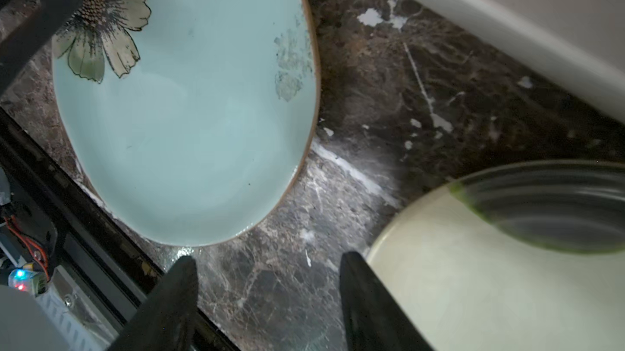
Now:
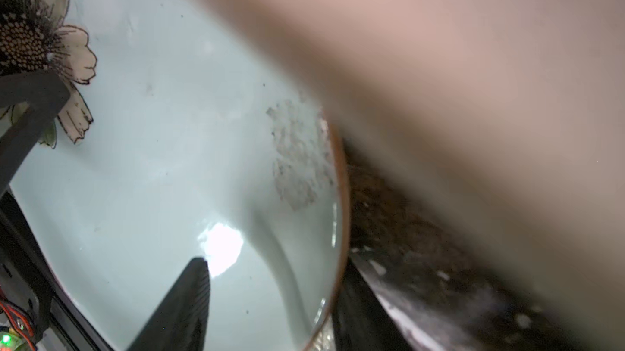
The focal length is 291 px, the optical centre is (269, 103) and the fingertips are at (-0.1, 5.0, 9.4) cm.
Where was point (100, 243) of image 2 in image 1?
[132, 160]
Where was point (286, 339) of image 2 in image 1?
[274, 192]
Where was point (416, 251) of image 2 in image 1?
[350, 114]
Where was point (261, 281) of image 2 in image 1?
[260, 160]
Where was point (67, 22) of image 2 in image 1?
out of view
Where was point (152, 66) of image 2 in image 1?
[196, 18]
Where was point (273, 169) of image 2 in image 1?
[275, 79]
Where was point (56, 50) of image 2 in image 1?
[116, 5]
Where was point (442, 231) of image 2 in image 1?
[364, 98]
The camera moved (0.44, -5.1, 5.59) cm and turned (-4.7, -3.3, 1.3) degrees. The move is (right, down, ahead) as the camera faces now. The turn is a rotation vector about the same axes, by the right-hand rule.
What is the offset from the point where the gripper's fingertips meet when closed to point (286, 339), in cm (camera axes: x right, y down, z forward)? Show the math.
Same point in image 1: (274, 192)
Lens distortion: small
With the camera's turn undone = (274, 192) rotated by (4.7, 3.3, -1.3) degrees = (292, 166)
Disparity in y = 166 - 339 = -173 px
Pixels from centre = 166 - 103 = 63 px
Depth = (focal length * move down - pixels from centre * move ahead) / disparity = (291 * (-5.1) - 63 * 5.59) / (-173) = (-1484.1 - 352.17) / (-173) = -1836.27 / (-173) = 10.6 cm
Right of the camera ~ 0.6 cm
Down from the camera ~ 8.1 cm
From the fingertips = (right, down, depth) - fingertips = (0.6, 8.1, 10.6) - (-0.1, 5.0, 9.4) = (0.7, 3.1, 1.2) cm
Is that point where the fingertips would close? no
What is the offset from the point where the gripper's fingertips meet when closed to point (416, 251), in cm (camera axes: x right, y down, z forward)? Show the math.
Same point in image 1: (350, 114)
Lens distortion: small
With the camera's turn undone = (350, 114) rotated by (4.7, 3.3, -1.3) degrees = (368, 88)
Disparity in y = 88 - 251 = -163 px
Pixels from centre = 88 - 103 = -15 px
Depth = (focal length * move down - pixels from centre * move ahead) / disparity = (291 * (-5.1) - (-15) * 5.59) / (-163) = (-1484.1 - (-83.85)) / (-163) = -1400.25 / (-163) = 8.6 cm
Right of the camera ~ 4.4 cm
Down from the camera ~ 4.1 cm
From the fingertips = (right, down, depth) - fingertips = (4.4, 4.1, 8.6) - (-0.1, 5.0, 9.4) = (4.5, -0.9, -0.8) cm
Is that point where the fingertips would close? maybe
